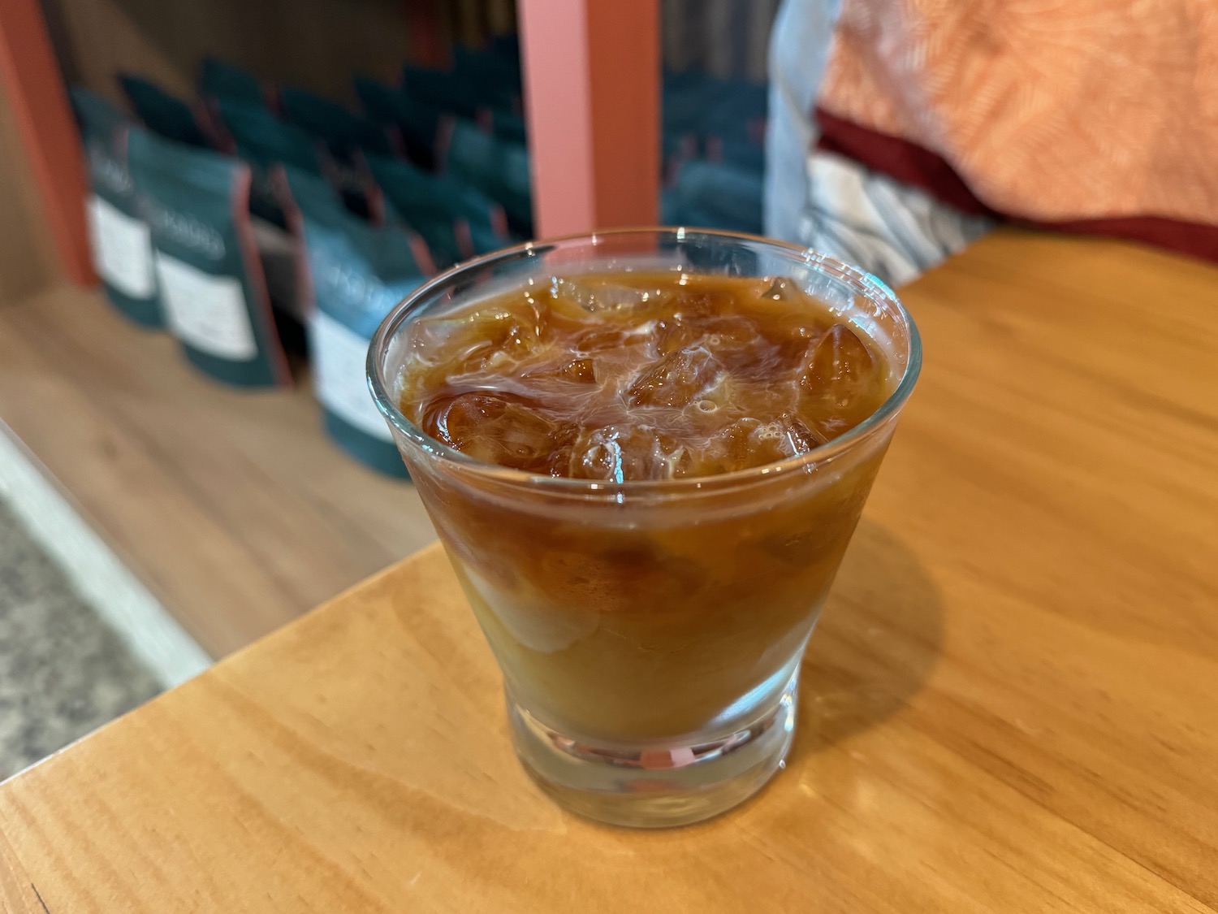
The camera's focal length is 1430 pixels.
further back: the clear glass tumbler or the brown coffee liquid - the brown coffee liquid
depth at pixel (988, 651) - 12 inches
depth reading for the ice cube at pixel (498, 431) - 10 inches
